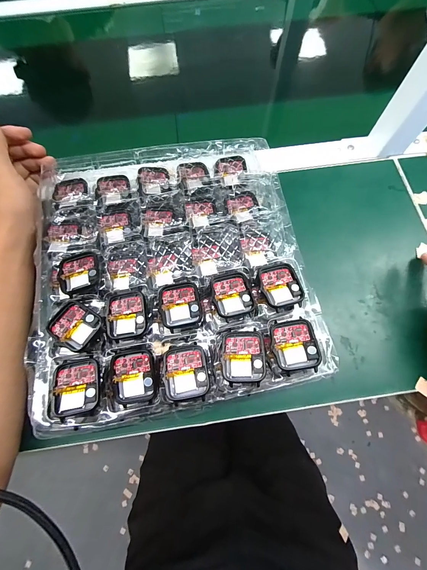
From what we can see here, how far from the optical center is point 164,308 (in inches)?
9.46

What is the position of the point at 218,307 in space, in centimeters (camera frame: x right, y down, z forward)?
(0.5, 2.1, 23.9)

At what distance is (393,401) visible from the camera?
0.920 m

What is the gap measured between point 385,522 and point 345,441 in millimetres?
247

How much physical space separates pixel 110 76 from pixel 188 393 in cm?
109.5

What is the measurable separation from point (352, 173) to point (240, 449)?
0.492 meters

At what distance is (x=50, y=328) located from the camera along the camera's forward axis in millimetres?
234

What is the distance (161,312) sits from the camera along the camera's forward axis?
23.8 centimetres

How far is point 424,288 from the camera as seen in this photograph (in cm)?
30.5

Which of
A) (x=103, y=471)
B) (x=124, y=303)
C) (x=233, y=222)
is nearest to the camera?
(x=124, y=303)

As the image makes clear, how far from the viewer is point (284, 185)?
1.161 feet

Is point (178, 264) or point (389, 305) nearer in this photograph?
point (178, 264)

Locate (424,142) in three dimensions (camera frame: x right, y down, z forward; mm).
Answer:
(306, -206, 370)

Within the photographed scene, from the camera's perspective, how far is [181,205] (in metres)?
0.288

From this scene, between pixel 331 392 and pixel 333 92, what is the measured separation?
6.443ft

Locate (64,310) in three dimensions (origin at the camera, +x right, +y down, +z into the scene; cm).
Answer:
(-14.2, 2.4, 24.3)

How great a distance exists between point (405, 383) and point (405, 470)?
2.984ft

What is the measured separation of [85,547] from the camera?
0.732 meters

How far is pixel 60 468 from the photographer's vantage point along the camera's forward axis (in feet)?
2.648

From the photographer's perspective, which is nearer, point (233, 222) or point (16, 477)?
point (233, 222)

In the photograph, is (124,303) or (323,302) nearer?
(124,303)

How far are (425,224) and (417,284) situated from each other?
8.5 centimetres

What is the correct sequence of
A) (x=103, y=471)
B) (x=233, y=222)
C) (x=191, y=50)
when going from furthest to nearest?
(x=103, y=471) > (x=191, y=50) > (x=233, y=222)
